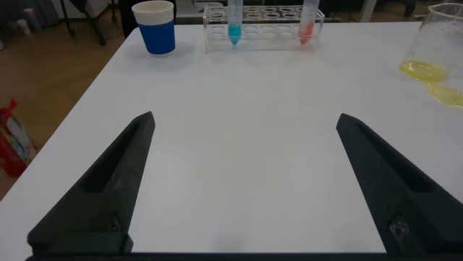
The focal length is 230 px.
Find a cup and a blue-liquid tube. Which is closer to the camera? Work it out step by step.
Cup: at (153, 11), depth ≈ 41.0 cm
Blue-liquid tube: at (234, 30), depth ≈ 47.1 cm
Compare the depths: 41.0 < 47.1
Closer to the camera: cup
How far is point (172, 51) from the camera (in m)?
0.500
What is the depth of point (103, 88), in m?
0.401
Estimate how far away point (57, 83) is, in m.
1.771
